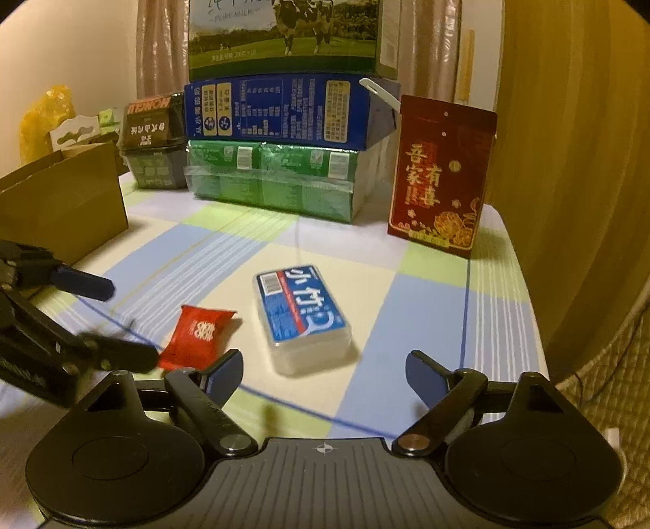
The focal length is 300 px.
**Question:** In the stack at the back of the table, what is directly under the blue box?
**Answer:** green packages in clear wrap

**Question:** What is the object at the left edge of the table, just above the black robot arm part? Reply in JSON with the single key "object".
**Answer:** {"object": "brown cardboard box"}

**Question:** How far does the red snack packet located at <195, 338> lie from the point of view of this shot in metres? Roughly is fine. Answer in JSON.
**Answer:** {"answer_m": 0.20}

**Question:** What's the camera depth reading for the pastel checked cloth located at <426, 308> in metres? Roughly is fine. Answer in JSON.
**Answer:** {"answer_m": 0.26}

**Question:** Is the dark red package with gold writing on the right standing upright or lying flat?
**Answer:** standing upright

